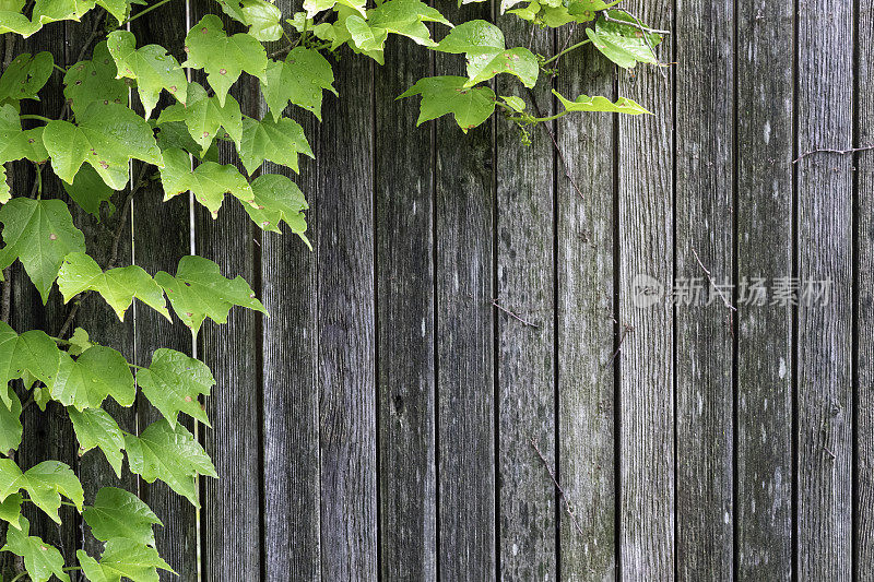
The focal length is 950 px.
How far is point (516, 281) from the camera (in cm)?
154.2
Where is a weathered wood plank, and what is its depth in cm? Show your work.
Position in the image: (520, 337)
Opposite edges: (524, 23), (529, 578)
Size in the image = √((529 − 524)² + (578 − 23)²) = 555 px
Actual size ≈ 90.1 cm
Distance from the camera = focal length × actual size / size in the image = 950 × 90.1 / 555 = 154.2 cm
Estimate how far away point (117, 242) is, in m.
1.478
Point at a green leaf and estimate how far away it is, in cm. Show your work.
Position in the image: (101, 143)
Opposite edges: (46, 145), (156, 143)
Size in the image = √((156 − 46)² + (145 − 143)²) = 110 px
Actual size ≈ 14.7 cm
Distance from the camera = focal length × actual size / size in the image = 950 × 14.7 / 110 = 127.0 cm
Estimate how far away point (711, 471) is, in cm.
155.2
